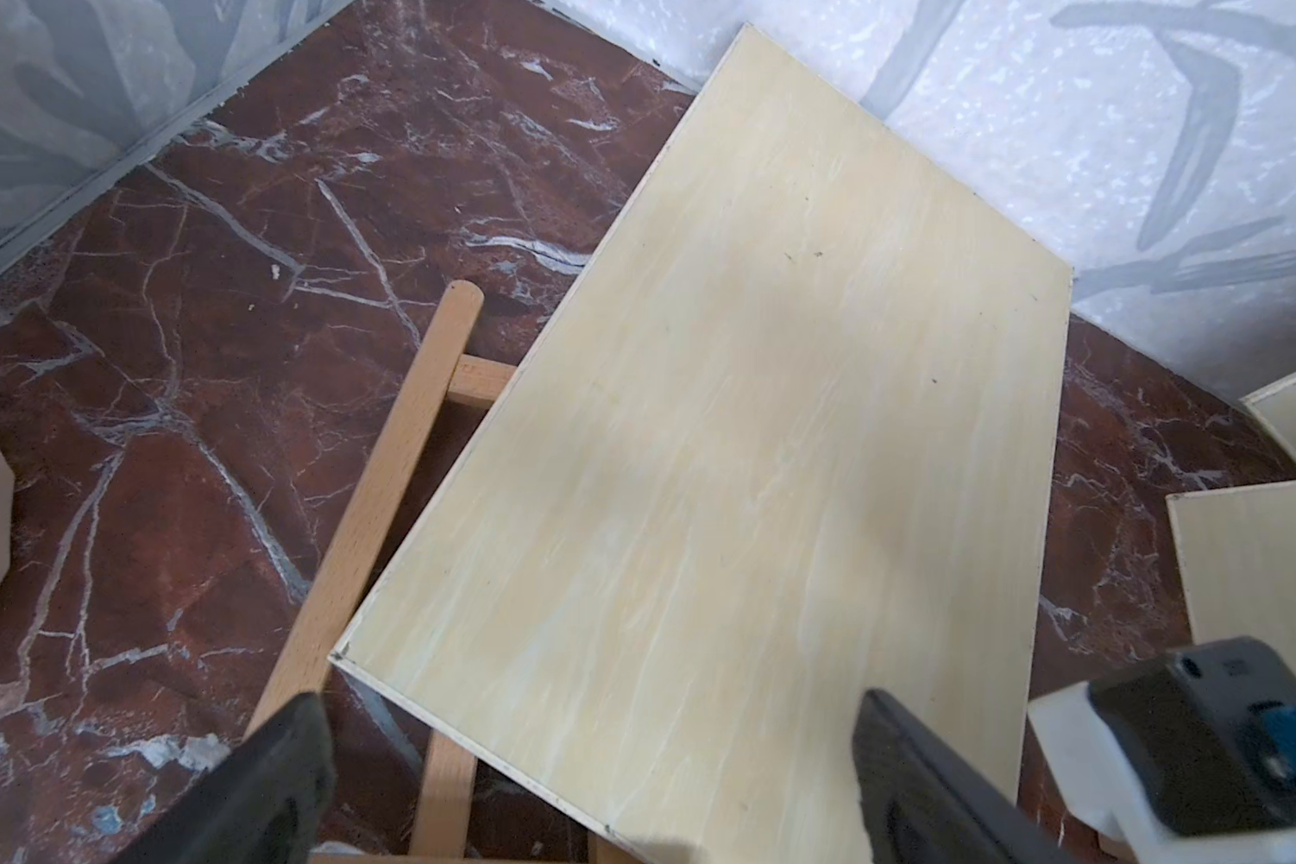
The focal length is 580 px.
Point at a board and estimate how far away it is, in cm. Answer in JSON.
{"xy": [733, 523], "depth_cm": 27.6}
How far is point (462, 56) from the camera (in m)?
0.40
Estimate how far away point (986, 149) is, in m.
0.41
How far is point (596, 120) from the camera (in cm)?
40.5
